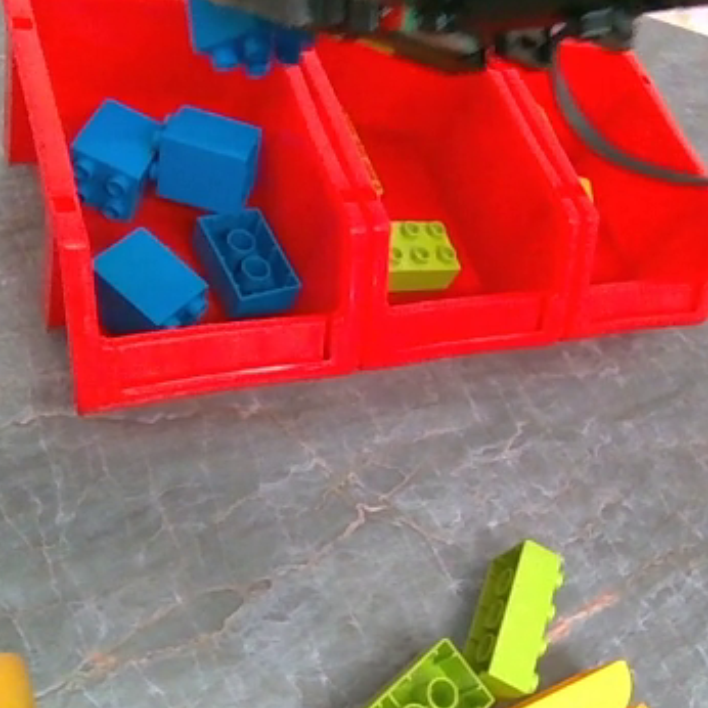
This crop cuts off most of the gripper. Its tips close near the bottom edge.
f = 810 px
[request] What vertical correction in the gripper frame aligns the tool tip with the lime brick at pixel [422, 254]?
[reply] You'd move 1.8 inches down.
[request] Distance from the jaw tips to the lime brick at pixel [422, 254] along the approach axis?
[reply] Looks like 13.4 inches.
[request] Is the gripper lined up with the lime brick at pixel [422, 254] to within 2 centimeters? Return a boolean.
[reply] false
